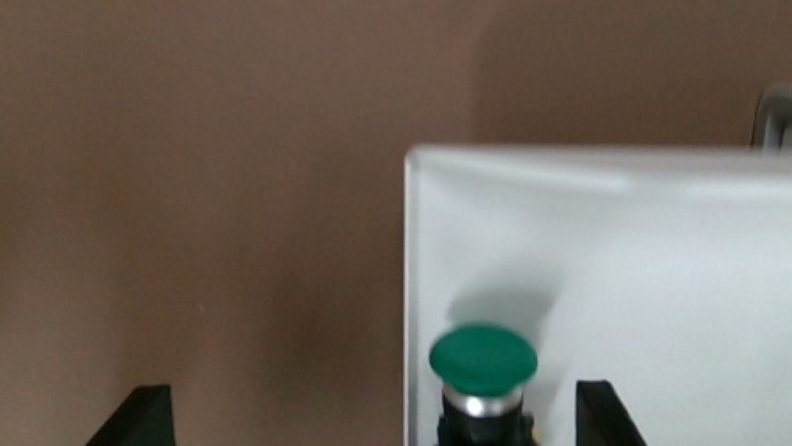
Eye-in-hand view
In which lateral direction, left or right, does the button @ (483, 427) sit relative to the gripper?
right
So how far away from us is the button @ (483, 427) in this picture? Use millimetres.
223 millimeters
What's the vertical misalignment between the gripper heading and the button @ (483, 427), seen in the wrist cam? Use millimetres.
down by 40 millimeters
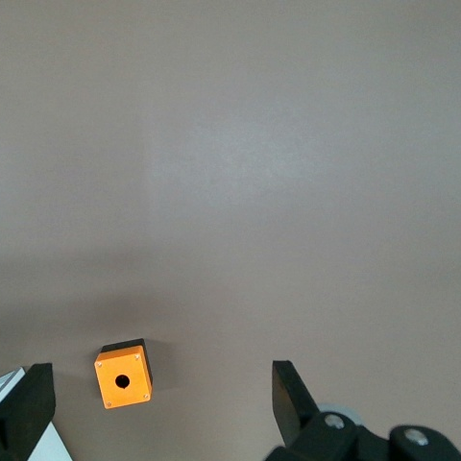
In which lateral direction, left or right, does the orange box @ (122, 376) sit relative to the gripper?
left
So how far away from us is the orange box @ (122, 376) in this picture? Use millimetres.
571 millimeters
What's the vertical misalignment between the gripper heading and the orange box @ (122, 376), seen in the wrist cam? Use millimetres.
down by 210 millimeters
